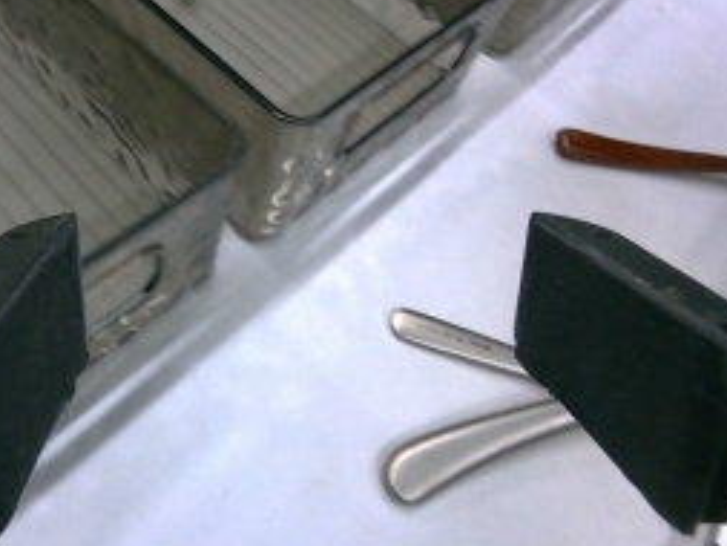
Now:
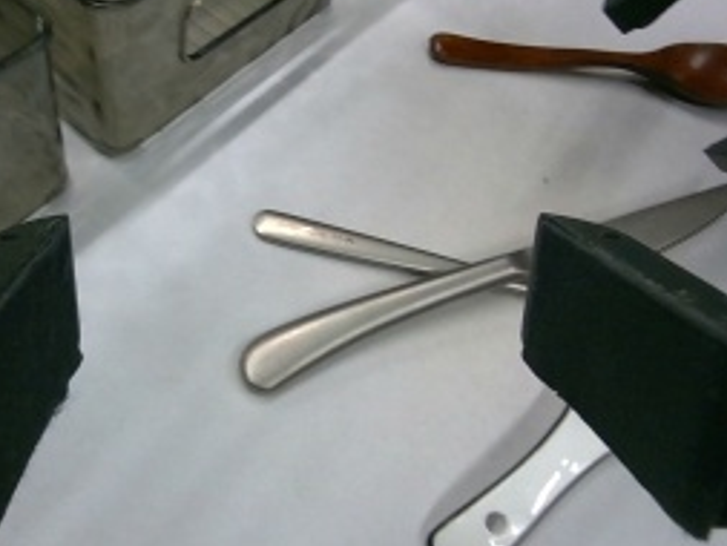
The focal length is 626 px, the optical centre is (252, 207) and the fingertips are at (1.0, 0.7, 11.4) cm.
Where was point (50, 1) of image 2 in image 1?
[234, 105]
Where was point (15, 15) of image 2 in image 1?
[202, 120]
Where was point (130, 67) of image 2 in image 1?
[296, 170]
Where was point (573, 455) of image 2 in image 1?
out of view
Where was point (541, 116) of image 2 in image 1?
[668, 221]
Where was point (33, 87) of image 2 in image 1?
[218, 199]
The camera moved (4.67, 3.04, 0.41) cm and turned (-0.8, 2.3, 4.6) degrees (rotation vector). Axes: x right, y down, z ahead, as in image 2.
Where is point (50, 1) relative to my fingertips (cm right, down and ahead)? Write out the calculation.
Match in image 1: (234, 105)
Lens distortion: small
With the camera's turn undone = (234, 105) rotated by (0.8, -2.3, -4.6) degrees = (200, 99)
Shift in x = 200 - 50 = 150 px
Pixels from centre = 200 - 252 = -52 px
Depth = (focal length * move right - pixels from centre * move ahead) / shift = (626 * 4.67 - (-52) * 0.41) / 150 = (2923.42 - (-21.32)) / 150 = 2944.74 / 150 = 19.6 cm
Right of the camera = (x - centre x) * depth / focal length = (50 - 252) * 19.6 / 626 = -6.3 cm
Down from the camera = (y - centre y) * depth / focal length = (1 - 207) * 19.6 / 626 = -6.4 cm
Offset = (right, down, depth) - fingertips = (-6.3, -6.4, 19.6) - (1.0, 0.7, 11.4) = (-7.3, -7.1, 8.2) cm
Is that point where the fingertips would close? no
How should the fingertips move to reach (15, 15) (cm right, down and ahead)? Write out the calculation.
Match in image 1: (202, 120)
Lens distortion: small
With the camera's turn undone = (202, 120) rotated by (0.8, -2.3, -4.6) degrees = (169, 116)
Shift in x = 169 - 15 = 154 px
Pixels from centre = 169 - 252 = -83 px
Depth = (focal length * move right - pixels from centre * move ahead) / shift = (626 * 4.67 - (-83) * 0.41) / 154 = (2923.42 - (-34.03)) / 154 = 2957.45 / 154 = 19.2 cm
Right of the camera = (x - centre x) * depth / focal length = (15 - 252) * 19.2 / 626 = -7.3 cm
Down from the camera = (y - centre y) * depth / focal length = (15 - 207) * 19.2 / 626 = -5.9 cm
Offset = (right, down, depth) - fingertips = (-7.3, -5.9, 19.2) - (1.0, 0.7, 11.4) = (-8.3, -6.6, 7.8) cm
Is that point where the fingertips would close? no
